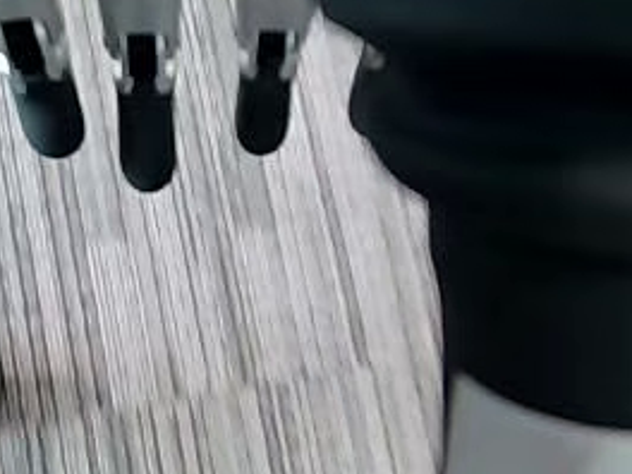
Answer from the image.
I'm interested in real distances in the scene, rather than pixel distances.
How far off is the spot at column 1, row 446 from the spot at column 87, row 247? 12.7 cm.
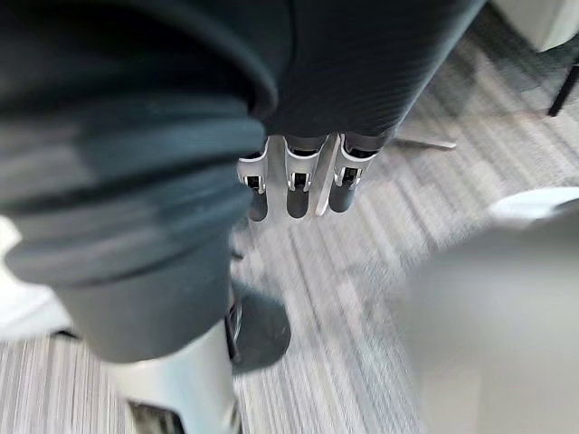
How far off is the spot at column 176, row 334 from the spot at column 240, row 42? 5.9 cm.
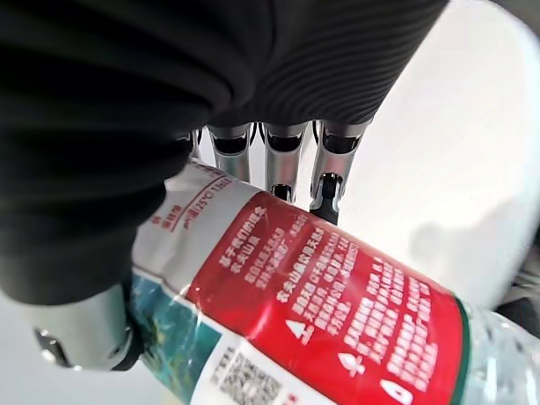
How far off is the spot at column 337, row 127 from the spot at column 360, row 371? 7.9 cm.
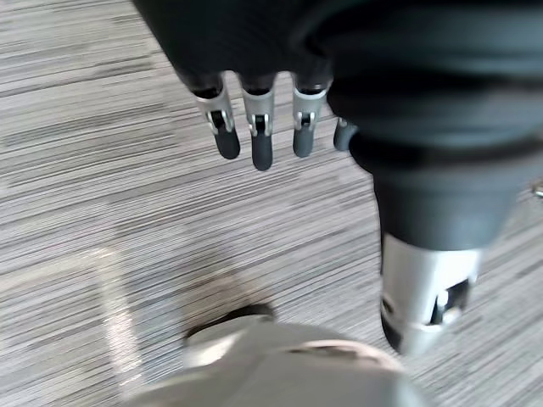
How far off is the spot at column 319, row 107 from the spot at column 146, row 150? 57.8 cm.
